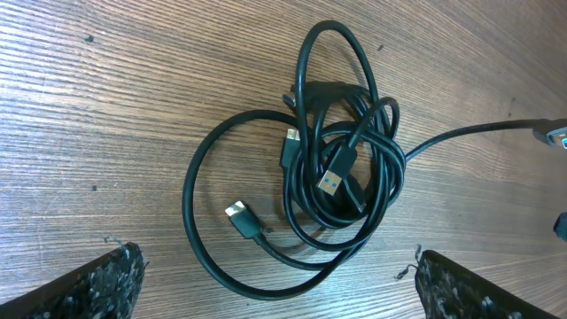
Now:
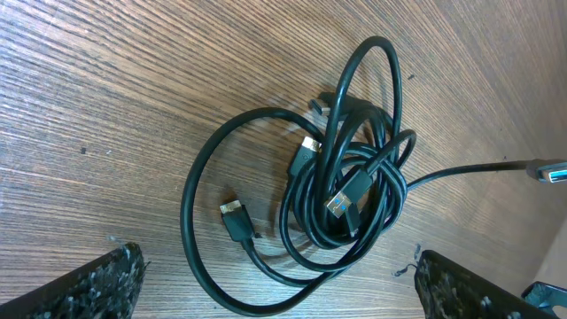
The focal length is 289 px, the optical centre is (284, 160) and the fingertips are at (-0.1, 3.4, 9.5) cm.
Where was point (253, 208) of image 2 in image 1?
[257, 206]
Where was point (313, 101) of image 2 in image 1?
[284, 95]
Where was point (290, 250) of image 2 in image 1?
[301, 236]
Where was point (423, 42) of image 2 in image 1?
[383, 11]
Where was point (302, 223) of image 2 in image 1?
[306, 209]
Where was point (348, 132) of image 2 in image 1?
[319, 114]
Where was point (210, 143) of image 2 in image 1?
[197, 154]
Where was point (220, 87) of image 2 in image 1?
[196, 105]
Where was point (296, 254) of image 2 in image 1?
[308, 238]
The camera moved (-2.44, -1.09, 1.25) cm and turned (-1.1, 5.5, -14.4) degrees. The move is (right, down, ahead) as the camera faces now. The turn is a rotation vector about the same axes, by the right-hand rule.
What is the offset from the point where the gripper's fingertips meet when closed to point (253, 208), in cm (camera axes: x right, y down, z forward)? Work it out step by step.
Match in image 1: (257, 206)
Lens distortion: small
With the camera's turn undone = (257, 206) rotated by (1.1, -5.5, 14.4) degrees = (219, 189)
Parallax in x = 219 - 253 = -34 px
Pixels from centre = 219 - 284 = -65 px
Depth = (focal length * move right - pixels from centre * move ahead) / parallax = (289 * (-2.44) - (-65) * 1.25) / (-34) = (-705.16 - (-81.25)) / (-34) = -623.91 / (-34) = 18.4 cm
Right of the camera = (x - centre x) * depth / focal length = (253 - 284) * 18.4 / 289 = -2.0 cm
Down from the camera = (y - centre y) * depth / focal length = (208 - 160) * 18.4 / 289 = 3.1 cm
From the fingertips = (right, down, depth) - fingertips = (-2.0, 3.1, 18.4) - (-0.1, 3.4, 9.5) = (-1.9, -0.3, 8.9) cm
Would closing now pinch that exact spot? no
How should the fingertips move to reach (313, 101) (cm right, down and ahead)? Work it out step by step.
Match in image 1: (284, 95)
Lens distortion: small
With the camera's turn undone = (284, 95) rotated by (1.1, -5.5, 14.4) degrees = (273, 88)
Parallax in x = 273 - 313 = -40 px
Pixels from centre = 273 - 284 = -11 px
Depth = (focal length * move right - pixels from centre * move ahead) / parallax = (289 * (-2.44) - (-11) * 1.25) / (-40) = (-705.16 - (-13.75)) / (-40) = -691.41 / (-40) = 17.3 cm
Right of the camera = (x - centre x) * depth / focal length = (313 - 284) * 17.3 / 289 = 1.7 cm
Down from the camera = (y - centre y) * depth / focal length = (101 - 160) * 17.3 / 289 = -3.5 cm
From the fingertips = (right, down, depth) - fingertips = (1.7, -3.5, 17.3) - (-0.1, 3.4, 9.5) = (1.8, -6.9, 7.8) cm
Would closing now pinch that exact spot? no
